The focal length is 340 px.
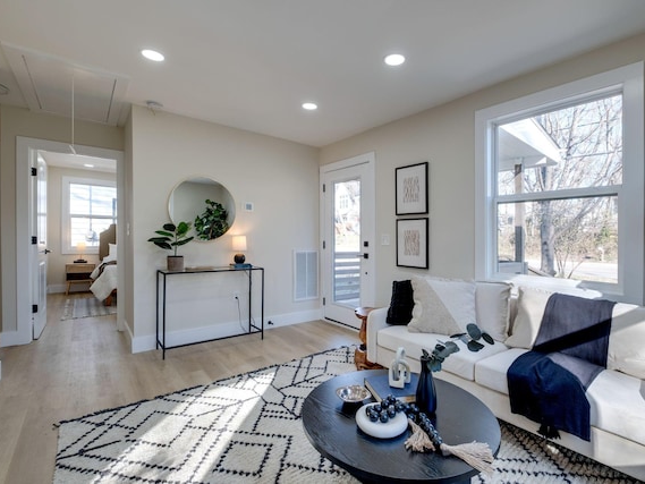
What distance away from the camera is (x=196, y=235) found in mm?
3961

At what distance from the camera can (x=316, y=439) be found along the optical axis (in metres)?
1.35

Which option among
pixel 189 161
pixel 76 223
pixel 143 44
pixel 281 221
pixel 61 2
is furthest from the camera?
pixel 76 223

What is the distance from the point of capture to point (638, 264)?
216cm

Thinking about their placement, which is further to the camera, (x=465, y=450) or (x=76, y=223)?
(x=76, y=223)

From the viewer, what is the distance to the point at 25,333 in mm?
3894

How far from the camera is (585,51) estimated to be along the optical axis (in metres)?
2.37

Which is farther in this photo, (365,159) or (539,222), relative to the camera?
(365,159)

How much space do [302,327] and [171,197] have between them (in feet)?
7.33

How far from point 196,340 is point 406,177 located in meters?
2.94

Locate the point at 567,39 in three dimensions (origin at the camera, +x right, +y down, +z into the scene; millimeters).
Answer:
(1637, -1355, 2227)

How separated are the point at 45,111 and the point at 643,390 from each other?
5516mm

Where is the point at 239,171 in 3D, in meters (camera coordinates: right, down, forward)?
(-1.01, -0.86, 4.26)

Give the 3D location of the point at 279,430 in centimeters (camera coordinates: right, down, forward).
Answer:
(-26, 117, 215)

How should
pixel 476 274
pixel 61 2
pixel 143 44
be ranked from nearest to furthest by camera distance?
pixel 61 2
pixel 143 44
pixel 476 274

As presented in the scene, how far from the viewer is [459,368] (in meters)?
2.22

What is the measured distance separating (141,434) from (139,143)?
107 inches

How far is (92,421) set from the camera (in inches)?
89.9

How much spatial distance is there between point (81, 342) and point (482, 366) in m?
4.14

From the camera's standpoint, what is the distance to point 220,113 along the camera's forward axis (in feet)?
12.3

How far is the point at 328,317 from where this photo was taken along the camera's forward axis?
4.87 meters

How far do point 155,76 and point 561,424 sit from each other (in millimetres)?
3644

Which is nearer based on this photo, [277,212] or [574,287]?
[574,287]
